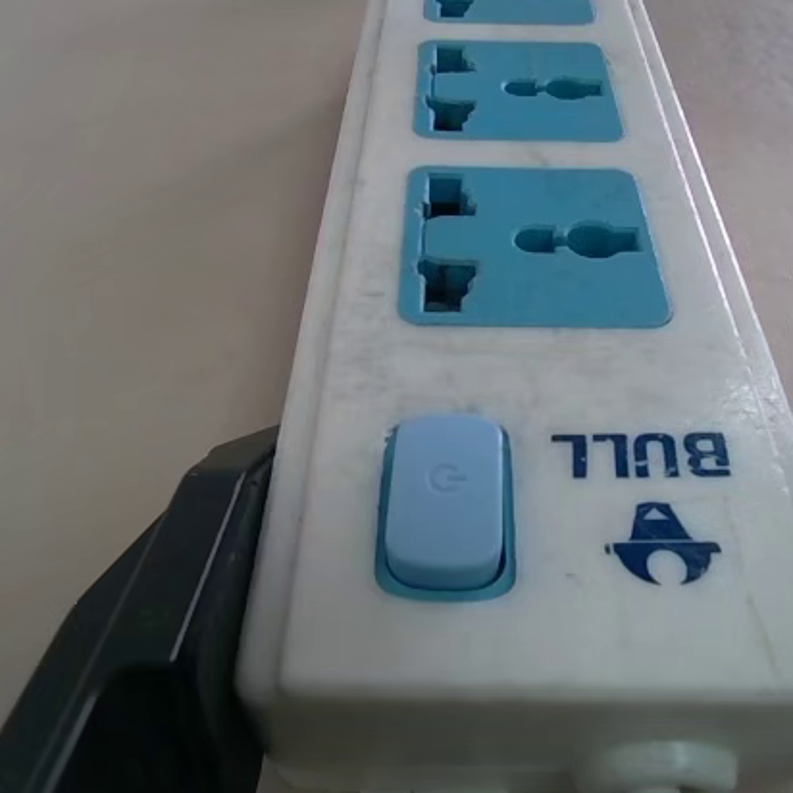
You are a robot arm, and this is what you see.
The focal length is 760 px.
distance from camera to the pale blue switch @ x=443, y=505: 0.07 meters.
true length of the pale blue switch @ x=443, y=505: 0.02 meters.
